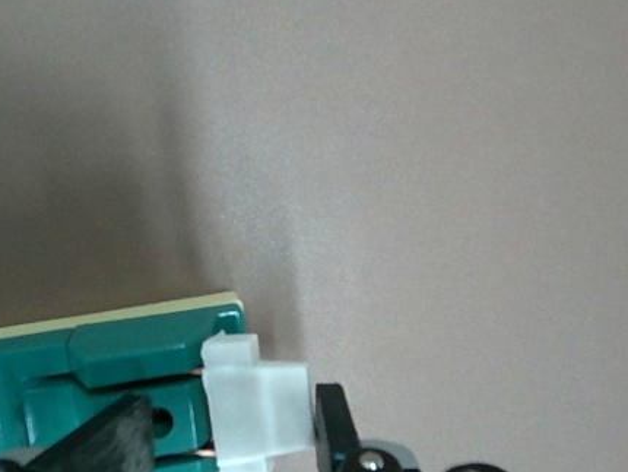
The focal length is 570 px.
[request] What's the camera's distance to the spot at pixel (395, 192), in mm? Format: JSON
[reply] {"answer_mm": 211}
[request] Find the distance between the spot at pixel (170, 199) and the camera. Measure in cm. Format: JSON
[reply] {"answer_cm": 19.0}
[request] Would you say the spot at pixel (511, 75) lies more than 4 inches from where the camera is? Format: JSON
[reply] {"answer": true}
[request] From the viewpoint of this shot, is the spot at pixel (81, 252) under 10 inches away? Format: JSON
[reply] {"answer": true}
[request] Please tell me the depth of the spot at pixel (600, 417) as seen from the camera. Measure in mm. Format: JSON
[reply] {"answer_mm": 243}
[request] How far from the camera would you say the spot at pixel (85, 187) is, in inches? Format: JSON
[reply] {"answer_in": 7.2}
